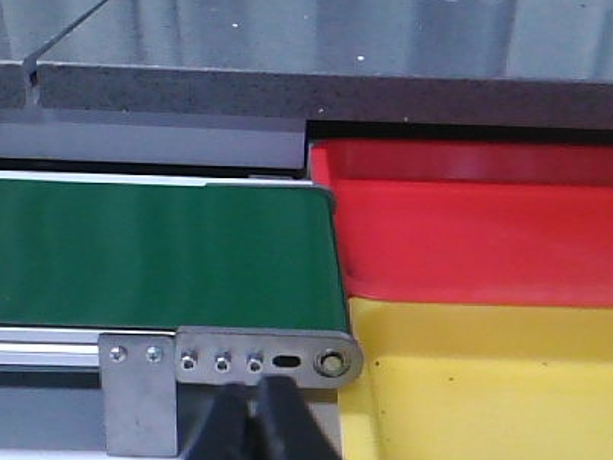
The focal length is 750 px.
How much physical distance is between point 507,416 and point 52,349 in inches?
8.78

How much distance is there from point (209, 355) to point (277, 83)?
319mm

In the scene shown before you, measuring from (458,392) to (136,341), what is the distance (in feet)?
0.57

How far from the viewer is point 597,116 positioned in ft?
2.00

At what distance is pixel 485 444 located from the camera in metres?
0.36

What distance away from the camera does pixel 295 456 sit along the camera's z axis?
88mm

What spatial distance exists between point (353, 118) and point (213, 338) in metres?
0.33

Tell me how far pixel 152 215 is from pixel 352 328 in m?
0.14

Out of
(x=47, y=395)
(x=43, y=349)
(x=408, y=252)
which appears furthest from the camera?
(x=408, y=252)

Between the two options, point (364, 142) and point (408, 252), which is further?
point (364, 142)

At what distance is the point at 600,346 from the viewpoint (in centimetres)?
42.6

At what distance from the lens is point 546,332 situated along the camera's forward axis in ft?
1.39

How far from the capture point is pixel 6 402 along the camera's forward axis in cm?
37.2

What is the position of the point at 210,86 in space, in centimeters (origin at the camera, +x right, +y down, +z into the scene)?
(-7.6, -11.4, 59.3)

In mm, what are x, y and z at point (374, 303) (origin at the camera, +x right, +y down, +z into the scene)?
(38, 41, 417)

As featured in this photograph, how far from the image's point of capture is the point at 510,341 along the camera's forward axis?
1.389 feet

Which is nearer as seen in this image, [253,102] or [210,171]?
[253,102]

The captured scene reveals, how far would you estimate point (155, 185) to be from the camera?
44.7 cm

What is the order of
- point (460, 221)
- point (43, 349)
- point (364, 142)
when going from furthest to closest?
point (364, 142) > point (460, 221) > point (43, 349)

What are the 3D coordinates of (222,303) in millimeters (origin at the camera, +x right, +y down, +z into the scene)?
(-38, 34, 340)

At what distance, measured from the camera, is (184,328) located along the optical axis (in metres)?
0.32

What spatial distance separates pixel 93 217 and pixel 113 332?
0.11 m

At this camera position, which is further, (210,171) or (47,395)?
(210,171)
